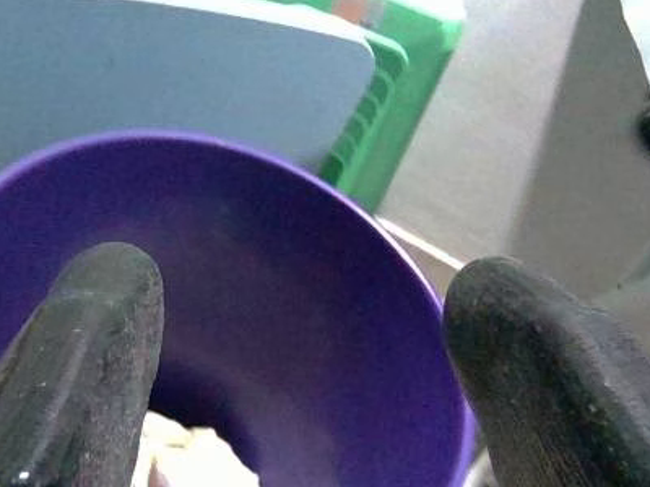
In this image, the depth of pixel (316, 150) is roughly 57.3 cm.
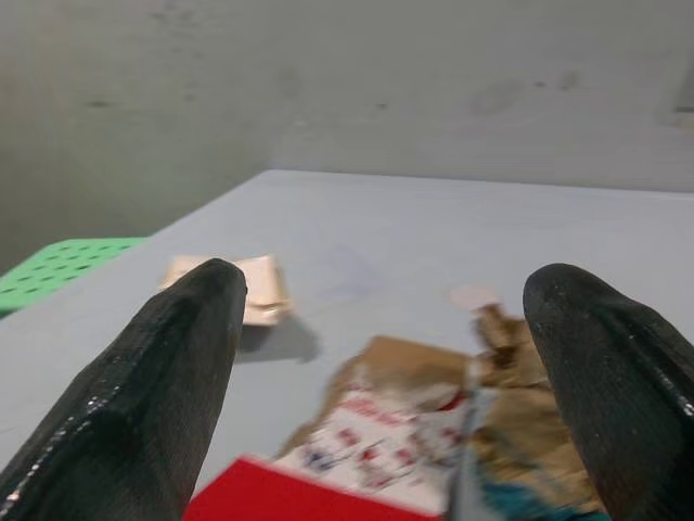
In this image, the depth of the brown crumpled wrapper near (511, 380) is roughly 20.6 cm.
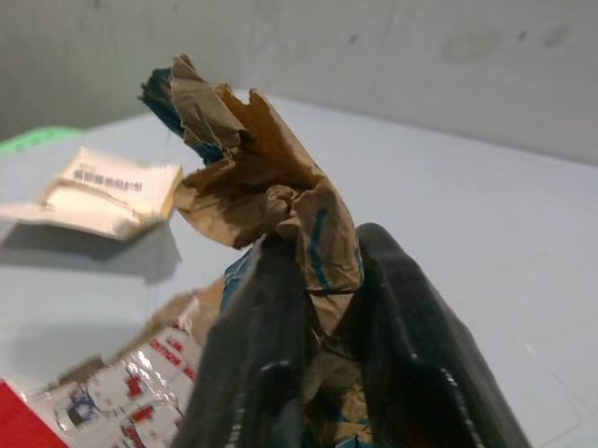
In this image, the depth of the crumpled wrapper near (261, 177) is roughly 8.2 cm.
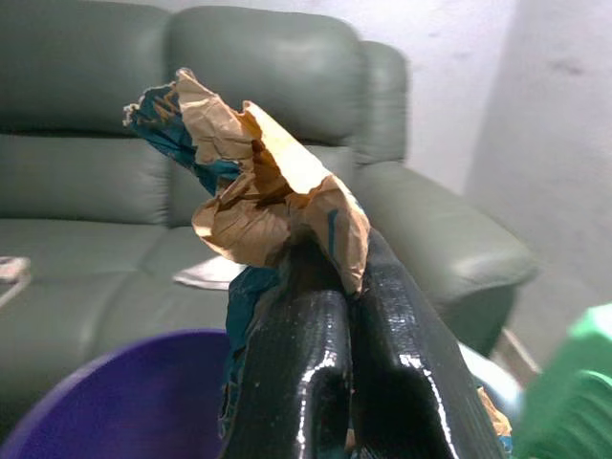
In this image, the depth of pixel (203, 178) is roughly 9.4 cm.
